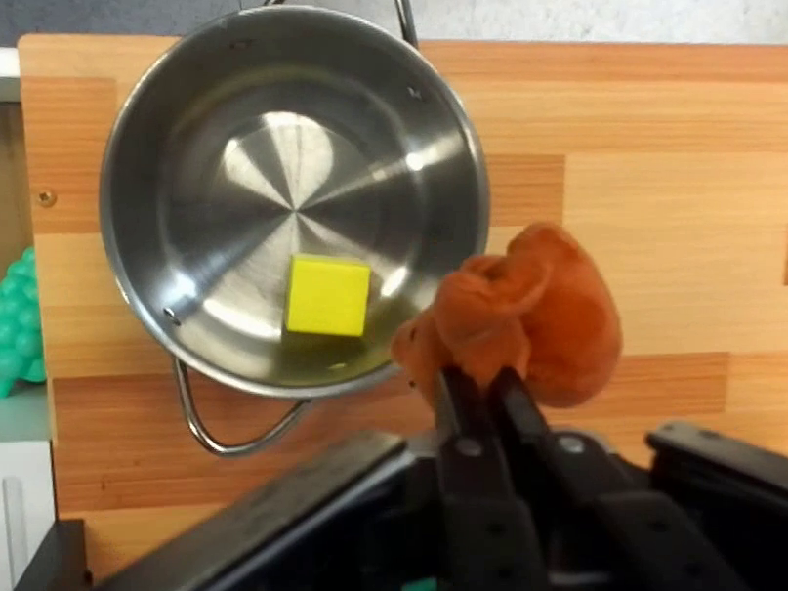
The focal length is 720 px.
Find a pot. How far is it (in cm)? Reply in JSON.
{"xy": [209, 218], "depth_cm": 29.8}
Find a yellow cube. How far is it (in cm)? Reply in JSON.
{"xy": [328, 297], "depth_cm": 28.2}
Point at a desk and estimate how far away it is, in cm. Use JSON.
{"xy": [679, 202], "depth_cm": 32.2}
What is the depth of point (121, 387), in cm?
30.8
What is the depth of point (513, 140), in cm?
30.9
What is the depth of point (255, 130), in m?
0.291
